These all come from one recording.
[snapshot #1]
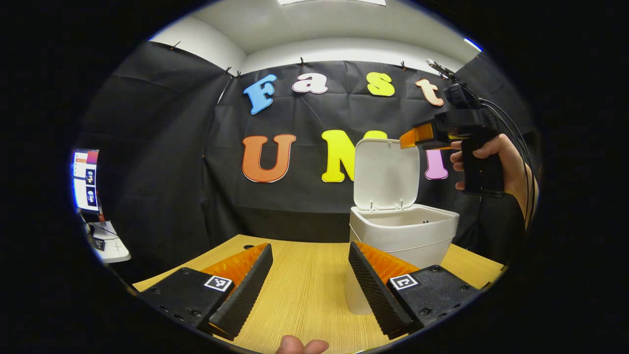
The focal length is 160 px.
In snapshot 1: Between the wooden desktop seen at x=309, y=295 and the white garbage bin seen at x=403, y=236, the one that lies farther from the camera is the wooden desktop.
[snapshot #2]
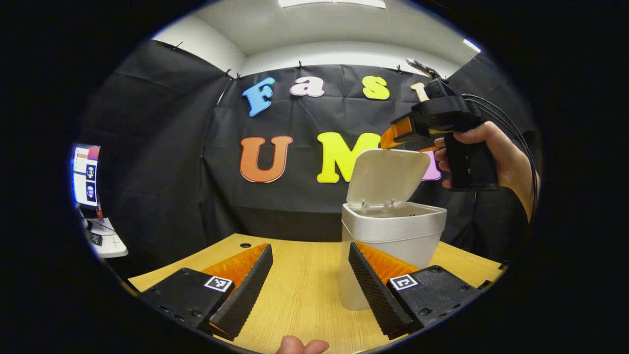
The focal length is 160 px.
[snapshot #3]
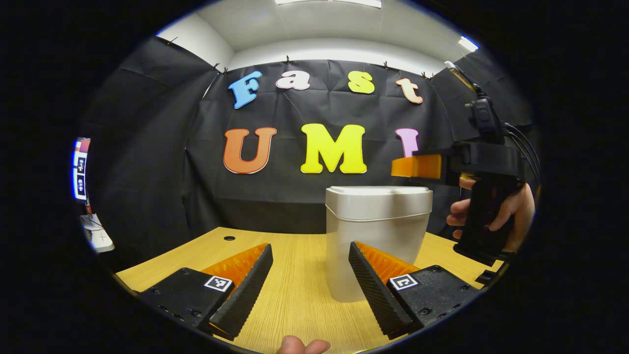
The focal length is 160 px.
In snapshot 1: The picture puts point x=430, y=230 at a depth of seventeen centimetres.
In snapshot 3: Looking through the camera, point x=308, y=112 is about seventy-nine centimetres away.
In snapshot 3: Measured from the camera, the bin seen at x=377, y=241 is twenty-one centimetres away.
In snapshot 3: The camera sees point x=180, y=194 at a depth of sixty-three centimetres.
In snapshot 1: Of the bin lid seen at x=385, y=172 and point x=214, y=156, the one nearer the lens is the bin lid seen at x=385, y=172.
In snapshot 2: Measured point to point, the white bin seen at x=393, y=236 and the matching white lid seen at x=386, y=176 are eighteen centimetres apart.
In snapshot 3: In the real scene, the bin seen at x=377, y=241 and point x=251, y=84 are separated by one hundred eleven centimetres, point to point.
